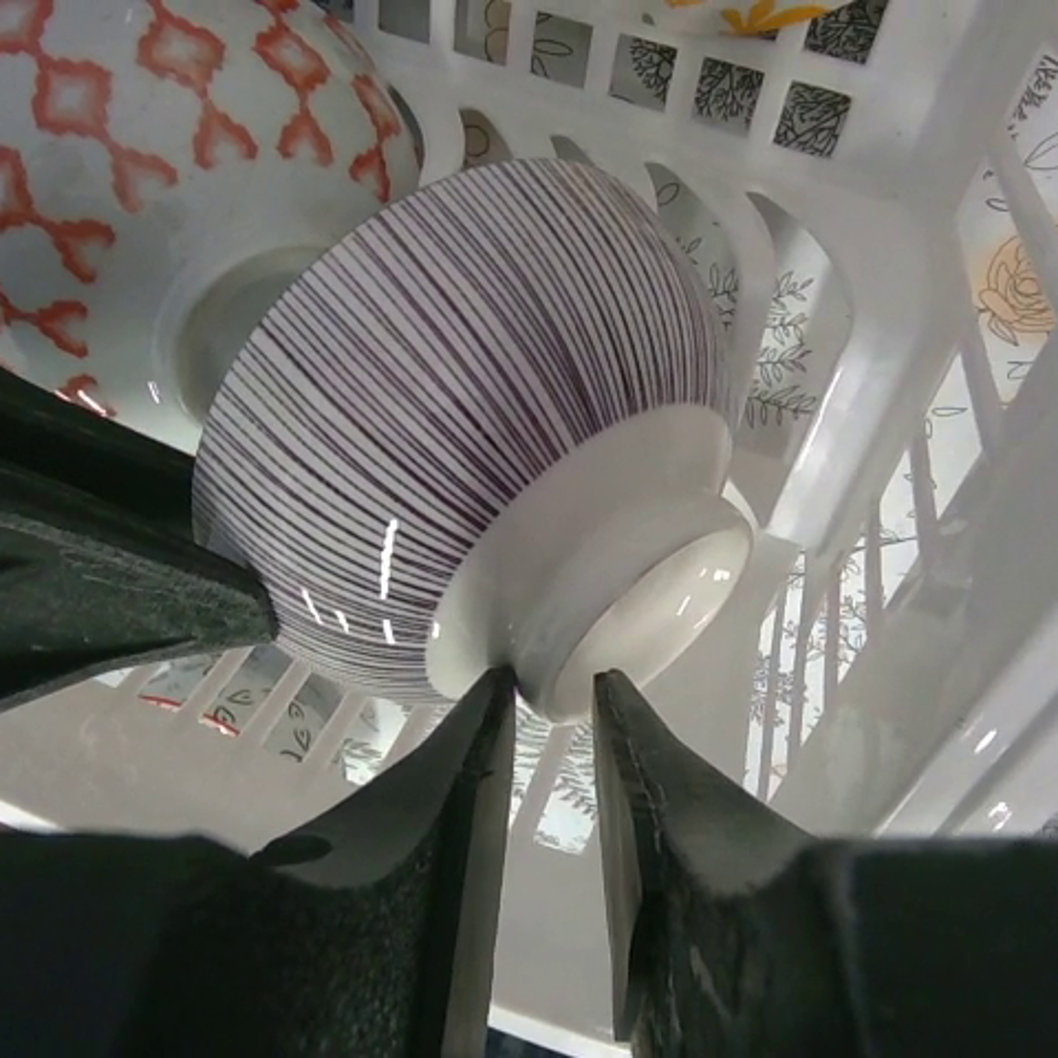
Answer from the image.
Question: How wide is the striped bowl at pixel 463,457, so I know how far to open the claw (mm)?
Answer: 89

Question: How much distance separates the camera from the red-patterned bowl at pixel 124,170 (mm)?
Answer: 149

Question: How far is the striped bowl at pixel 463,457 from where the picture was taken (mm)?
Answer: 128

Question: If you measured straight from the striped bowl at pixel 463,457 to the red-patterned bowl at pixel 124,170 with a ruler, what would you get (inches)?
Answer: 3.3

